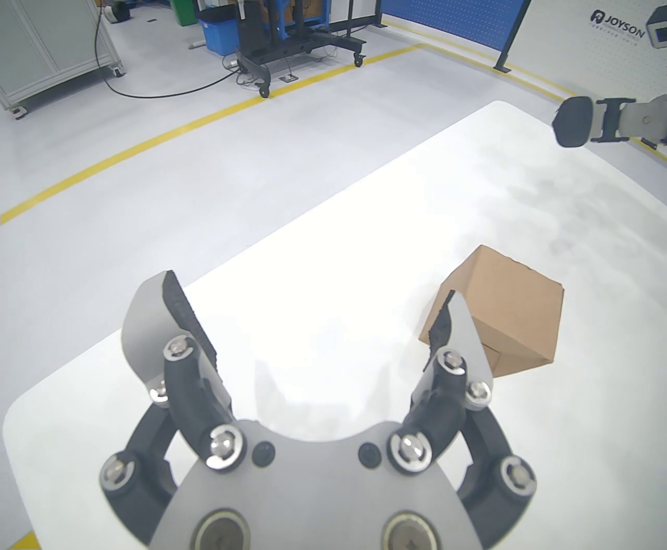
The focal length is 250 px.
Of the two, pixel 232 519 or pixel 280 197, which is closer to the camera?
pixel 232 519

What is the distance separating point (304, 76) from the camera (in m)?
1.961

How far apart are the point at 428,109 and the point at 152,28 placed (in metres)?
3.502

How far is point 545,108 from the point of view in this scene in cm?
185.1

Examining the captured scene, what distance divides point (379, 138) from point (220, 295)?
1606 mm

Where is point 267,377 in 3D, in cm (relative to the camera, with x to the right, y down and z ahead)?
(-4.8, 9.2, 23.2)

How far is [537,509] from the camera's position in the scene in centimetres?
19.2

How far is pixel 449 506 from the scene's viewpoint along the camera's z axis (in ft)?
0.164

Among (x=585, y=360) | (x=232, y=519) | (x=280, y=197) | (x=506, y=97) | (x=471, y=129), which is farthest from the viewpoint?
(x=506, y=97)

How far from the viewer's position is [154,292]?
3.71 inches

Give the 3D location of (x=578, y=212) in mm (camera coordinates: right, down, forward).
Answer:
(431, -110, 384)

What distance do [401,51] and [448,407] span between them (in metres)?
3.288

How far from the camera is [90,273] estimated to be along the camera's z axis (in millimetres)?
997

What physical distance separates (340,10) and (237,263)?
349.9 centimetres

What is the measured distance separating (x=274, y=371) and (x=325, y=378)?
0.162 feet

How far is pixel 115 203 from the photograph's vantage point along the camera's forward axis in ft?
3.960

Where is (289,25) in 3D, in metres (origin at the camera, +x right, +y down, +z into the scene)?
(-0.253, -2.243, 2.072)

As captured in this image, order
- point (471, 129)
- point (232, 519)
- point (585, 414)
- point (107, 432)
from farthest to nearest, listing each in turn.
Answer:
point (471, 129) > point (585, 414) > point (107, 432) > point (232, 519)

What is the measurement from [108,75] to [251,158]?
2007 mm

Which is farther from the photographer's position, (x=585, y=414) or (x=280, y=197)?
(x=280, y=197)

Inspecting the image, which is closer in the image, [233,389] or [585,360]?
[233,389]

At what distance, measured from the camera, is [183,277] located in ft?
3.271

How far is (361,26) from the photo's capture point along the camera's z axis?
8.805ft
